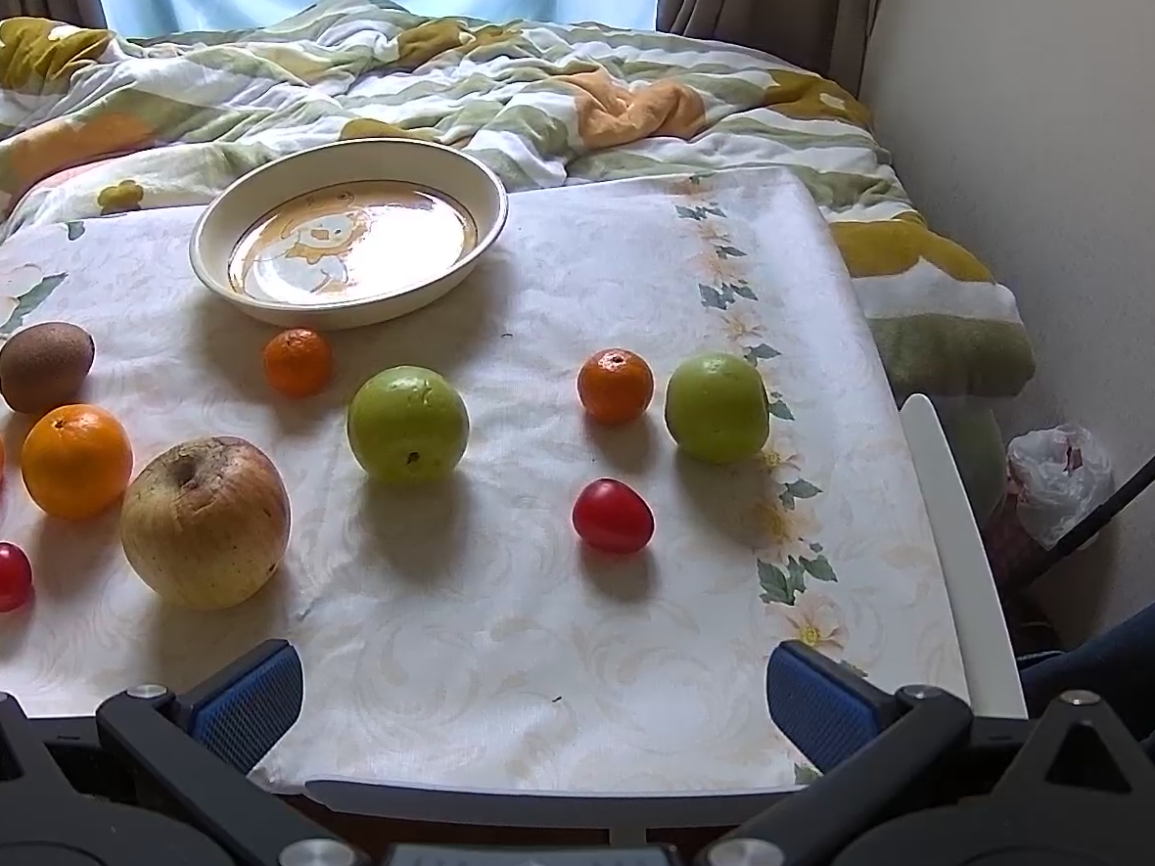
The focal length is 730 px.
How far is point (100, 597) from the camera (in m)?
0.289
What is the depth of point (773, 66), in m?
1.141
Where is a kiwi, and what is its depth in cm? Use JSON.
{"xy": [42, 365], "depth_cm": 33.8}
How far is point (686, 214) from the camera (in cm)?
48.2
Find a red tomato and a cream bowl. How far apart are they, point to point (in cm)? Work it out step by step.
Red tomato: at (614, 520), depth ≈ 30.1 cm
Cream bowl: at (358, 232), depth ≈ 44.8 cm
Difference in the image plane ≈ 22.8 cm
Depth difference = 44.8 - 30.1 = 14.7 cm
Total distance = √(difference in the image plane² + depth difference²) = √(22.8² + 14.7²) = 27.1 cm
